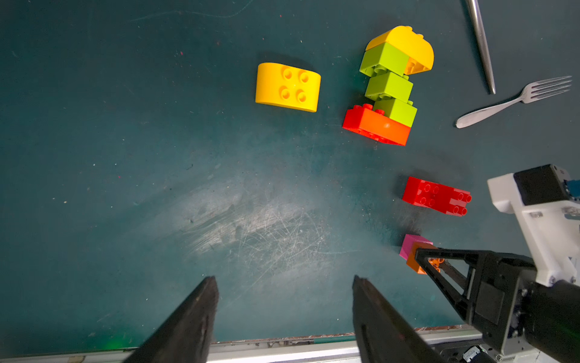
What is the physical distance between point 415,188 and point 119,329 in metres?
0.363

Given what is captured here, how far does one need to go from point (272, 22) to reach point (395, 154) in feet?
0.653

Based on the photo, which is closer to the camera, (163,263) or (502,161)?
(163,263)

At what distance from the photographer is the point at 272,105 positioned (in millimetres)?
199

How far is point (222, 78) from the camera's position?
18.5 centimetres

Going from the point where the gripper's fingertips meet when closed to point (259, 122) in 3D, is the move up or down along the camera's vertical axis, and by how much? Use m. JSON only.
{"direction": "up", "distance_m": 0.100}

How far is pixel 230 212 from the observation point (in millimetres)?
212

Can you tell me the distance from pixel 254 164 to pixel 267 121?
0.042 meters

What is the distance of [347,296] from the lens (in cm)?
28.5

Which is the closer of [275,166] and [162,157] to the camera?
[162,157]

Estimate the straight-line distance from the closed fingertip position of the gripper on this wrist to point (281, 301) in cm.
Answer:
18.6

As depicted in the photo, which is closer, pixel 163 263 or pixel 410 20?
pixel 163 263

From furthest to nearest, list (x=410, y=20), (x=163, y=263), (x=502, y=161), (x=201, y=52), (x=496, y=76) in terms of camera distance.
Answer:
(x=502, y=161) > (x=496, y=76) > (x=410, y=20) > (x=163, y=263) > (x=201, y=52)

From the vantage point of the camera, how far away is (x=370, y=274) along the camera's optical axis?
290mm

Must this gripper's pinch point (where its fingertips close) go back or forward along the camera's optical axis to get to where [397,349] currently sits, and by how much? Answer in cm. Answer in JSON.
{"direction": "back", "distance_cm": 2.9}

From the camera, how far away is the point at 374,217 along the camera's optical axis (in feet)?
0.887

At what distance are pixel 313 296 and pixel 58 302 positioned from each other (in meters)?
0.258

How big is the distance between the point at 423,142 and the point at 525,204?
117 mm

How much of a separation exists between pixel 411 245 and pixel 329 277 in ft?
0.395

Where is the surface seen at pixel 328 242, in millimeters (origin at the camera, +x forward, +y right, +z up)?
(256, 52, -79)

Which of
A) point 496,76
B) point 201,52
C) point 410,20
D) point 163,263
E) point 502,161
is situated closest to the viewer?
point 201,52

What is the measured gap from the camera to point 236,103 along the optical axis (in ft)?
0.634

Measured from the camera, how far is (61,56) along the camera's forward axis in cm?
15.1

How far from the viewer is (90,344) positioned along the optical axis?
0.198m

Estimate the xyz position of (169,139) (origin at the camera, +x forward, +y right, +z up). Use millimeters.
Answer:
(183, -105, 30)

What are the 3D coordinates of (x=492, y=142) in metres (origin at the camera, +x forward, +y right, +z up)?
(0.310, 0.315, 0.047)

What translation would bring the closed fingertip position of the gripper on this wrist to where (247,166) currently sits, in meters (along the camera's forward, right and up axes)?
(0.113, -0.040, 0.058)
